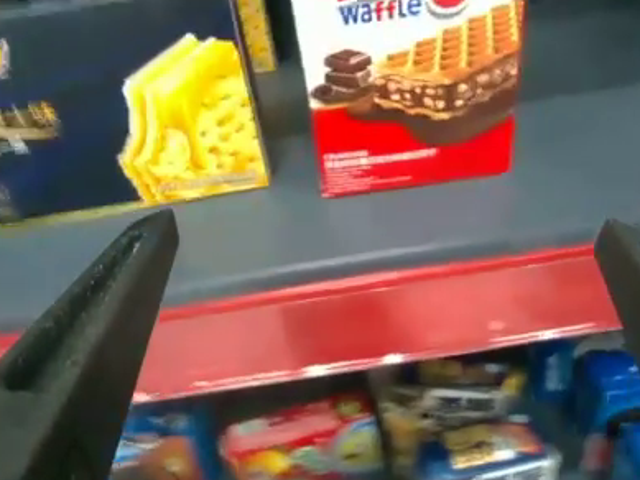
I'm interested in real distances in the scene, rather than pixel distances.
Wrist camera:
[INFO] line length the spot at (51, 226) to the spot at (43, 211): 1 cm
[INFO] farther one between the spot at (134, 48) and the spot at (43, 211): the spot at (43, 211)
[INFO] Euclidean the spot at (81, 316)–the spot at (58, 129): 21 cm
[INFO] the spot at (81, 316) range from camera: 9 cm
[INFO] the spot at (58, 129) camera range: 27 cm
[INFO] nearer to lens (the spot at (51, 226) / the spot at (364, 229)): the spot at (364, 229)
